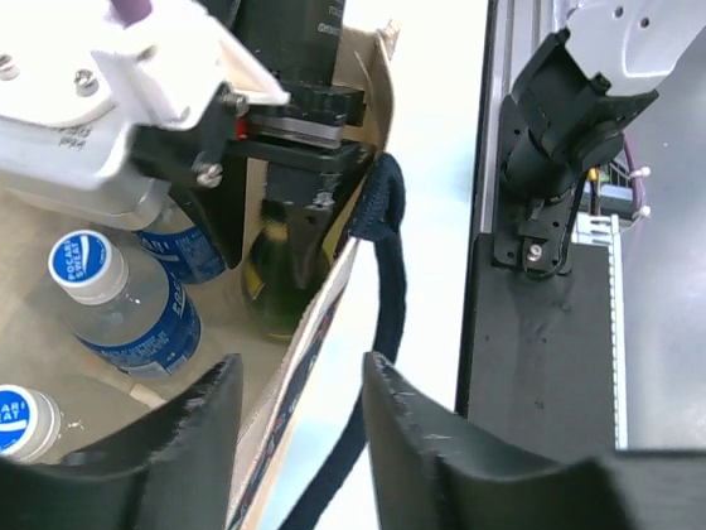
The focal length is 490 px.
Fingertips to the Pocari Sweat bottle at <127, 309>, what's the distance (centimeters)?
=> About 13.6cm
